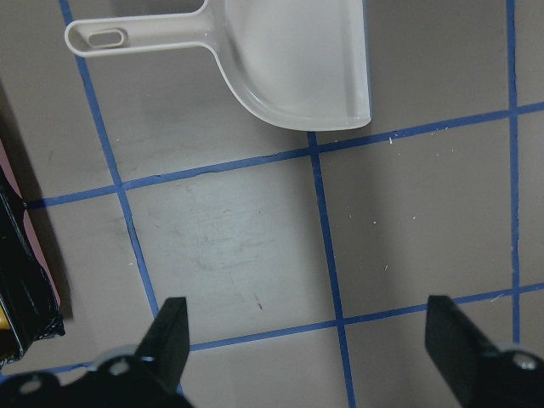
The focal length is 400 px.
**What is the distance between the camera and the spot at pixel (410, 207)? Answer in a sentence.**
The camera is 49.8 cm from the spot at pixel (410, 207).

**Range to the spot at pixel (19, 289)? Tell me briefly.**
Looks like 44.8 cm.

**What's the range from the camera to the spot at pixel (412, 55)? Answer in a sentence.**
The camera is 44.9 cm from the spot at pixel (412, 55).

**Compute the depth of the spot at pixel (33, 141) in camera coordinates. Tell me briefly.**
46.3 cm, roughly.

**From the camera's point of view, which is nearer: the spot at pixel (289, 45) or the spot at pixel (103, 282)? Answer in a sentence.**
I'd say the spot at pixel (289, 45).

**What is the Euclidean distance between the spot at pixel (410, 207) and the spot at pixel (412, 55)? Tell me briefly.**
18.0 cm or so.

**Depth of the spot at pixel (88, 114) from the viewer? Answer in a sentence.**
It's about 45.7 cm away.

